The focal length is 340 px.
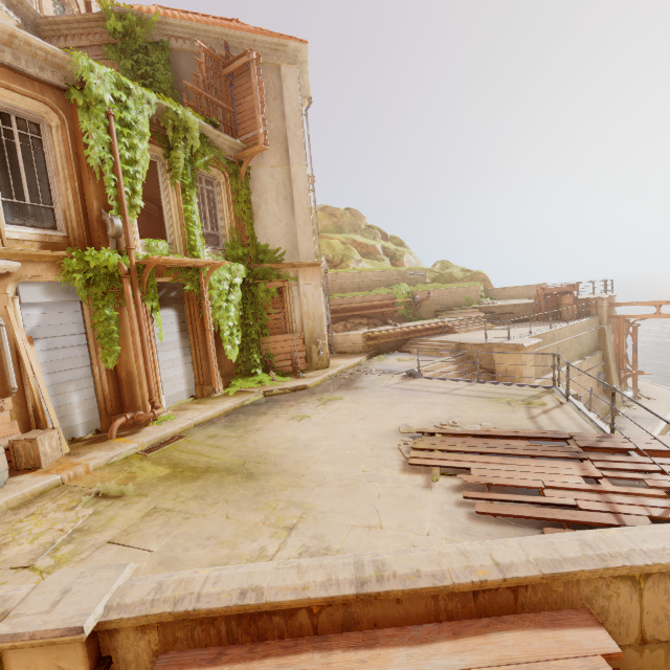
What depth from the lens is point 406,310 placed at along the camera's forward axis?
21.2 m

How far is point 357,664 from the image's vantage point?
1.94m

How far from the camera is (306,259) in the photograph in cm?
1405

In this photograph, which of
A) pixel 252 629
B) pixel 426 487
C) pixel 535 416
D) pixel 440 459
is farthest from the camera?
pixel 535 416

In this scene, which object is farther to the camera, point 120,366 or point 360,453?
point 120,366

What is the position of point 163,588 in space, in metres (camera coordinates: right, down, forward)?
(-1.17, 1.74, 2.30)

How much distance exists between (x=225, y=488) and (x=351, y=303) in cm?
1524

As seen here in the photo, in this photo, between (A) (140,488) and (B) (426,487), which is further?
(A) (140,488)

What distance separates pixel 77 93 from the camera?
793 cm

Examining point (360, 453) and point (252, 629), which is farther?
point (360, 453)

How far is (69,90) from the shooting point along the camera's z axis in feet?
25.7

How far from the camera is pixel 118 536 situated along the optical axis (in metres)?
4.72

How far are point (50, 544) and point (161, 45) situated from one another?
14789mm

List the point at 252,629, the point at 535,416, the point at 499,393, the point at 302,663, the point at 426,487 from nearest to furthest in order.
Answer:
1. the point at 302,663
2. the point at 252,629
3. the point at 426,487
4. the point at 535,416
5. the point at 499,393

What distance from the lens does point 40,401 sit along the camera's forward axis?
7.41m

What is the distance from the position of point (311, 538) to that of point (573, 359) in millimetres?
19157

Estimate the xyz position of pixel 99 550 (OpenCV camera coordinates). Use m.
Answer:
(-3.15, 2.89, 4.50)

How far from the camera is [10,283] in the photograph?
718 cm

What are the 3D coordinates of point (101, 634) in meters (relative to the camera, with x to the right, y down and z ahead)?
(-1.54, 1.97, 2.20)

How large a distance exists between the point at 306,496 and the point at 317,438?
2248 millimetres

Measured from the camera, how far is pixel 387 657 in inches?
77.1

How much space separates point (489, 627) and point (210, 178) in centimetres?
1388

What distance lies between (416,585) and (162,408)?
27.7 feet
